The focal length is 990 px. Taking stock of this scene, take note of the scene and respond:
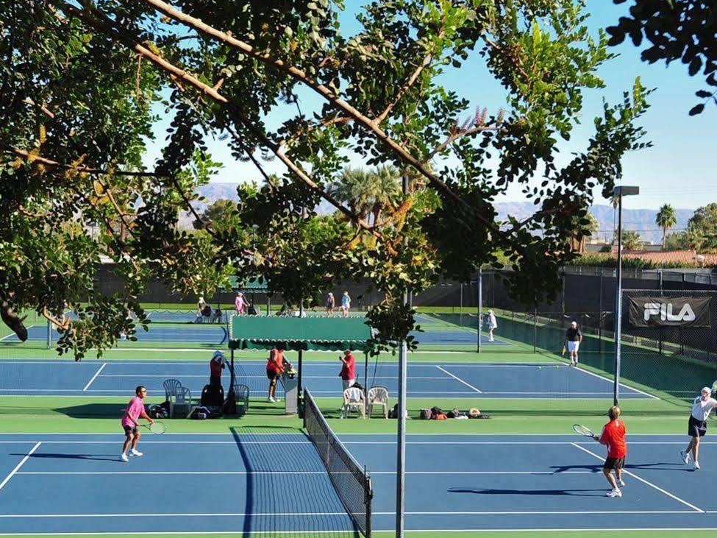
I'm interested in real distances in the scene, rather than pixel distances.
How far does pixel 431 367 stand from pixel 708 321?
34.0ft

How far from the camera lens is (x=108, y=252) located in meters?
10.6

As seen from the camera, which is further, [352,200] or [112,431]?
[112,431]

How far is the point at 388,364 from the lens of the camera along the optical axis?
4057cm

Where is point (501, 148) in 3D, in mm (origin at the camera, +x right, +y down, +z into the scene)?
(1028, -877, 7303)

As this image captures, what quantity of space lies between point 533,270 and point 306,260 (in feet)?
6.51

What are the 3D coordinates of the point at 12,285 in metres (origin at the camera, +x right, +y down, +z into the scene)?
(-3.21, 0.15, 8.94)

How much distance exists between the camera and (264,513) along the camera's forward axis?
18094 mm

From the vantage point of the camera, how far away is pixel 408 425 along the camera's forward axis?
2697 cm

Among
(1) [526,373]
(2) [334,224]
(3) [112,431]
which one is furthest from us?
(1) [526,373]

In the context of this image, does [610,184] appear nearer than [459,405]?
Yes

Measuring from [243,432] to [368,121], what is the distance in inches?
777

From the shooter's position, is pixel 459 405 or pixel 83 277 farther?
pixel 459 405

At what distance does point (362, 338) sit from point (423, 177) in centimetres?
1925

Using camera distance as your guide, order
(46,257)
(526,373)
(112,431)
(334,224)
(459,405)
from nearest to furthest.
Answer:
(334,224)
(46,257)
(112,431)
(459,405)
(526,373)

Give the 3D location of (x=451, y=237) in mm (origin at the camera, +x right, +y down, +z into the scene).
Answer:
(633, -219, 6928)

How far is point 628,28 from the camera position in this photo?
4.51 m

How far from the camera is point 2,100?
942cm

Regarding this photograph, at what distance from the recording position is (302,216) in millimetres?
8503

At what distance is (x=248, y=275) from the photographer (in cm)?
843

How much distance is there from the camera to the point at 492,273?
6.81 metres

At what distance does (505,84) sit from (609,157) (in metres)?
1.36

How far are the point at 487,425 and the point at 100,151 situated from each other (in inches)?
756
